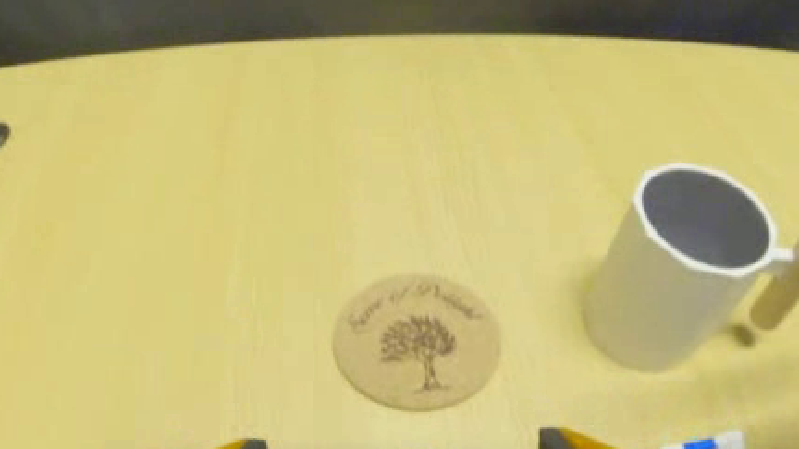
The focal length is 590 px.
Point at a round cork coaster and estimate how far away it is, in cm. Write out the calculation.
Position in the image: (413, 324)
Edge pixels: (333, 342), (498, 342)
Size in pixels = 498 - 333 = 165 px
Actual size ≈ 9.5 cm
Distance = focal length · actual size / size in pixels = 590 · 9.5 / 165 = 34.0 cm
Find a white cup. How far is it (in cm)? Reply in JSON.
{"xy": [651, 265], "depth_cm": 27.3}
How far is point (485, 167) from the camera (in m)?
0.454
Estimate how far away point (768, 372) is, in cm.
31.9
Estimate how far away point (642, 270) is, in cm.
28.2
